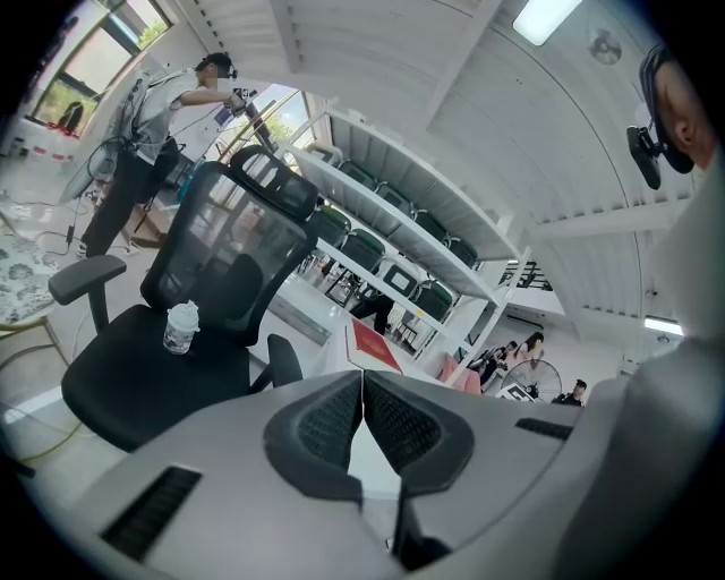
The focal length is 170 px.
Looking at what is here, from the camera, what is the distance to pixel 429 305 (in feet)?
4.148

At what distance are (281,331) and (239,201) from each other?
1350mm

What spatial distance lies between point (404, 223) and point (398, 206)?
213mm

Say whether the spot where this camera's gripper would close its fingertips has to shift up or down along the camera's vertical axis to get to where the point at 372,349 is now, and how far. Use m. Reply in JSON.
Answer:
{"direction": "down", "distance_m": 0.137}

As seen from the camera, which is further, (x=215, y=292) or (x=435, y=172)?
(x=435, y=172)

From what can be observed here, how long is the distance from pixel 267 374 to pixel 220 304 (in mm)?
320

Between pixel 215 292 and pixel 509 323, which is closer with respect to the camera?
pixel 215 292

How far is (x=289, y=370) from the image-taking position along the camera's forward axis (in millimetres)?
425

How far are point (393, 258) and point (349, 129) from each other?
1084 mm

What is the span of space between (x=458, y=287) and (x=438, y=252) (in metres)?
0.693

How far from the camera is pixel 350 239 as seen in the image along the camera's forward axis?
118.4cm

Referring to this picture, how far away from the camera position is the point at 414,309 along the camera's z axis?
1.102m

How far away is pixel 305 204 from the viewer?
0.618 meters

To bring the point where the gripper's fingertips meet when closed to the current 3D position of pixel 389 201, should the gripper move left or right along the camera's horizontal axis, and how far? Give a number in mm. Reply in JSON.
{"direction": "right", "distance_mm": 178}

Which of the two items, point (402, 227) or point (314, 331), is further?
point (314, 331)

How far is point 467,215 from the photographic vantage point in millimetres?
1219

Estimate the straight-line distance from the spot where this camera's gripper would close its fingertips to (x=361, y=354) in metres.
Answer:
0.378

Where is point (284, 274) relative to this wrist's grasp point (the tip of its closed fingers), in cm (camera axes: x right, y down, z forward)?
(-32.3, -11.1, 54.3)

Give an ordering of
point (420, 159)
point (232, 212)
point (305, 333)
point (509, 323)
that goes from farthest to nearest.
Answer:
point (509, 323), point (305, 333), point (420, 159), point (232, 212)

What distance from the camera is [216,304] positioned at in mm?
527

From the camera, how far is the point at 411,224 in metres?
1.054

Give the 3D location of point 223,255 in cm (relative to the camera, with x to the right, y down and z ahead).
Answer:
(-50.7, -12.2, 51.8)

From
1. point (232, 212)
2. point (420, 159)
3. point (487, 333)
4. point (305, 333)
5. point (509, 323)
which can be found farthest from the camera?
point (509, 323)

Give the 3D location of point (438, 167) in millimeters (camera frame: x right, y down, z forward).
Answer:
(884, -1427, 1663)

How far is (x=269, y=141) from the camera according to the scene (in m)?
3.558

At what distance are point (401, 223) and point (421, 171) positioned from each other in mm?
489

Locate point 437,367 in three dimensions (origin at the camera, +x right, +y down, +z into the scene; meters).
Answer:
(0.800, 0.847, 1.665)
